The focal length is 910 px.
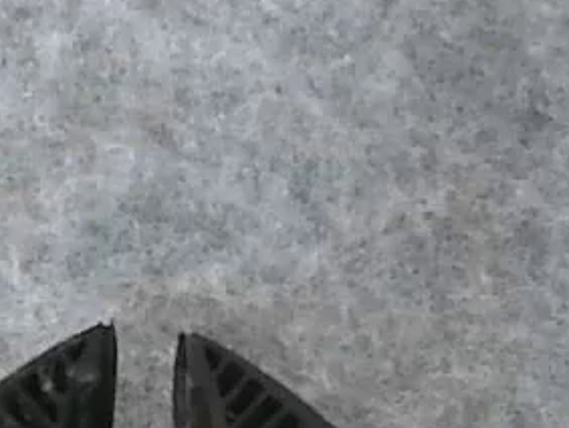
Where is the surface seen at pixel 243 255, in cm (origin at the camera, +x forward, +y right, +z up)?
(14.0, -0.6, -0.6)

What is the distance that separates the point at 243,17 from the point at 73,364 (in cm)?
6.1

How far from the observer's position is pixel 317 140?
0.473 ft

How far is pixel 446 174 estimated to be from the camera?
5.79 inches

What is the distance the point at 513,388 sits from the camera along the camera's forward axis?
0.146m

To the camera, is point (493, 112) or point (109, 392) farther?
point (493, 112)

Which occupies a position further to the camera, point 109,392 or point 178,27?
point 178,27

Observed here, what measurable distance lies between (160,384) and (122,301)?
1.4 cm

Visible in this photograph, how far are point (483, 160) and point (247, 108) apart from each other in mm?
39

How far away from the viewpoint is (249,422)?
112 millimetres

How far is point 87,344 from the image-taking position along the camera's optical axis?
122 millimetres

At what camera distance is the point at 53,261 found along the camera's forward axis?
5.33 inches

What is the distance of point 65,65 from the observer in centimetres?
13.9

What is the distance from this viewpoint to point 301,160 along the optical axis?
14.3 cm

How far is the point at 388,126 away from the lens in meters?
0.146

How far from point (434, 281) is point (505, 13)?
1.78 inches

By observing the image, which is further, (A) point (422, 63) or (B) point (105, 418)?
(A) point (422, 63)

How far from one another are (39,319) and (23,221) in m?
0.015

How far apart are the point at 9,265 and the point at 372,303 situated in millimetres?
56

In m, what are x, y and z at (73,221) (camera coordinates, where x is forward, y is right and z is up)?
(0.137, -0.032, -0.001)

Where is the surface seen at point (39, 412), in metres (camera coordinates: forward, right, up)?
(0.109, -0.030, -0.024)
